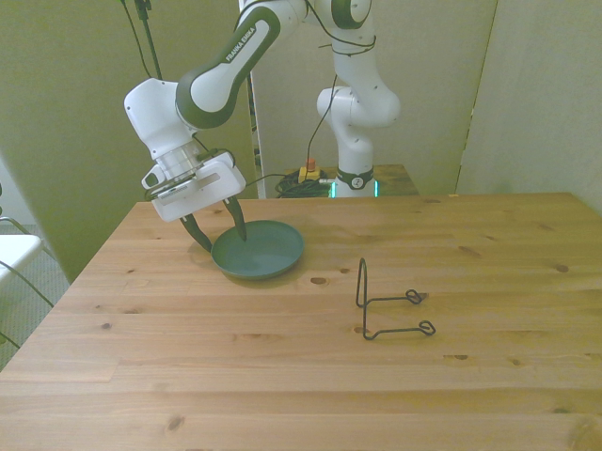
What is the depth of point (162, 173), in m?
0.704
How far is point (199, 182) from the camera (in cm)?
72.6
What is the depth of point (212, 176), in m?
0.715
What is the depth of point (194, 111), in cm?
61.5
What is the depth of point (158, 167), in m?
0.702
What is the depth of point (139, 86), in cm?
65.5
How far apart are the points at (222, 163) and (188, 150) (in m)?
0.069
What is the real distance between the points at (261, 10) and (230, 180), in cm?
30.9
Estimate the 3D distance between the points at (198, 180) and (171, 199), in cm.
7.5
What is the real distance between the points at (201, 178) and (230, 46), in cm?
24.3
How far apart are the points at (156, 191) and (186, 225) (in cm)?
9.2
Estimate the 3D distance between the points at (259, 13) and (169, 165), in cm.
31.8
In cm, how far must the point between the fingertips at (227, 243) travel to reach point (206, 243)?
4.5
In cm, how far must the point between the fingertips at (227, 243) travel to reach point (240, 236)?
4.6
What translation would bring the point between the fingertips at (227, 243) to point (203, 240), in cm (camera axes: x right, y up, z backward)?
-5.0, 0.8, 0.3
